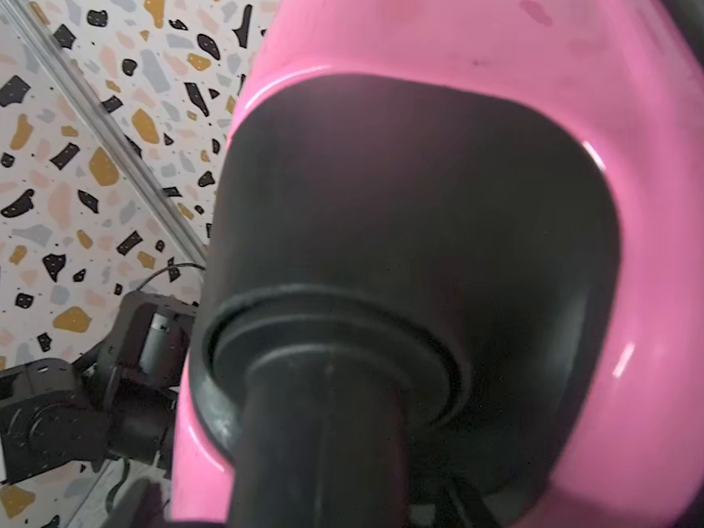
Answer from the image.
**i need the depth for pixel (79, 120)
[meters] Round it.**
It's 0.90 m away.

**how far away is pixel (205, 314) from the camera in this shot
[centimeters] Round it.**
The camera is 9 cm from pixel (205, 314).

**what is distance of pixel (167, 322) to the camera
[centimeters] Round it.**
It's roughly 45 cm from the lens.

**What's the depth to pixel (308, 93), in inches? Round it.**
I'd estimate 4 in.

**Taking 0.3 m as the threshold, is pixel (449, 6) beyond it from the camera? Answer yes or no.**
No.

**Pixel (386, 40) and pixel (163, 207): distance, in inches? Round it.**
Roughly 39 in in a straight line.

